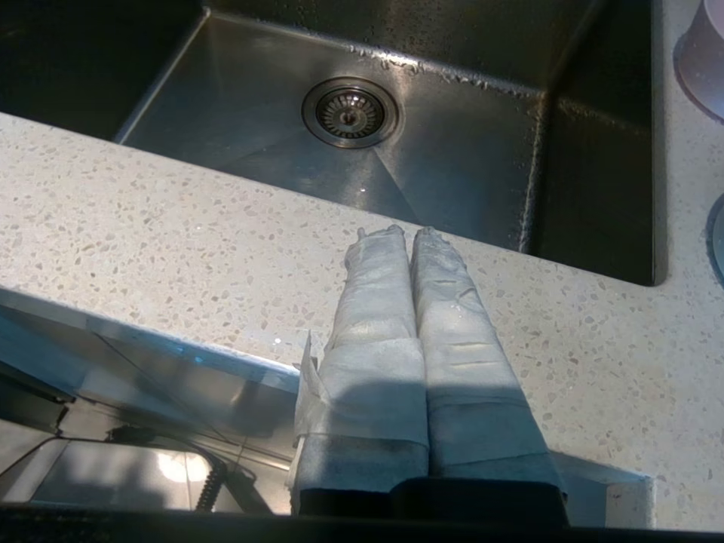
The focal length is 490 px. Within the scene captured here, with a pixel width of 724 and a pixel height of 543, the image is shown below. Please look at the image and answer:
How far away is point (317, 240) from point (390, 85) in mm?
428

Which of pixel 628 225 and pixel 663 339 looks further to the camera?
pixel 628 225

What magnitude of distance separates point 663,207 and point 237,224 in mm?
255

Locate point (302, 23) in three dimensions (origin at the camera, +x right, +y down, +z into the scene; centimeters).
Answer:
(-7.9, -33.1, 64.4)

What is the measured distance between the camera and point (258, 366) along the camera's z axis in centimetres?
23.2

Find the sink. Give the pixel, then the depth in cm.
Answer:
[447,182], 56.4 cm

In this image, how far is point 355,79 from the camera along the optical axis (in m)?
0.623

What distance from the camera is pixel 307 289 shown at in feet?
0.816

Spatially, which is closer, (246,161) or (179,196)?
(179,196)

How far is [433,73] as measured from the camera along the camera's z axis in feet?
2.095

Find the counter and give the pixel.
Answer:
[101,219]

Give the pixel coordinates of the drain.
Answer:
(350, 114)

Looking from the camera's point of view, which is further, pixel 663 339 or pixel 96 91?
pixel 96 91

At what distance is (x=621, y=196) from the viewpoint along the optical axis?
35.2cm

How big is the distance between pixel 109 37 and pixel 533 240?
50.0 cm

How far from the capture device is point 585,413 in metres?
0.228

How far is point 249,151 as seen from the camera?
22.19 inches

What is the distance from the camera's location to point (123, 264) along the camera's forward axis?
0.247m

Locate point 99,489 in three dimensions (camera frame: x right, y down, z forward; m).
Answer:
(-0.401, 0.334, 0.728)

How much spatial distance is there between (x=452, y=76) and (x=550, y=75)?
4.86 inches
